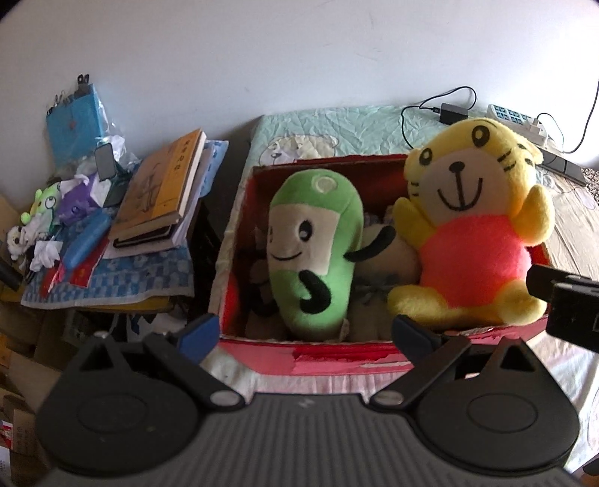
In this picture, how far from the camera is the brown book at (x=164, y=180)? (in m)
0.459
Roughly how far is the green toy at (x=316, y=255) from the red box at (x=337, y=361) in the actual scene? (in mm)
76
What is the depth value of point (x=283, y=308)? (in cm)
20.1
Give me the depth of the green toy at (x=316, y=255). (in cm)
18.6
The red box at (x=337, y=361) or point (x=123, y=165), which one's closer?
red box at (x=337, y=361)
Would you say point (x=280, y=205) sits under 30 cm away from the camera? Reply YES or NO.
YES
